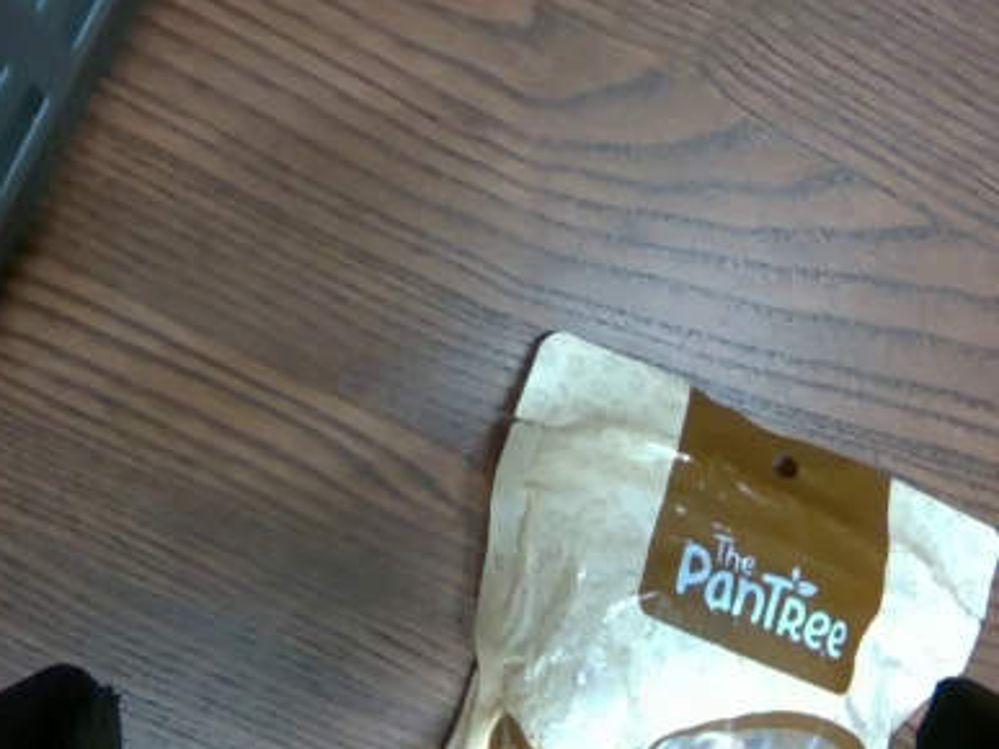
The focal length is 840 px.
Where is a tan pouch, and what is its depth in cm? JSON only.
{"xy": [736, 590], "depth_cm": 21.6}
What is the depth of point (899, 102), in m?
0.240
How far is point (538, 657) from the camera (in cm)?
21.0
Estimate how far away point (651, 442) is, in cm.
22.2
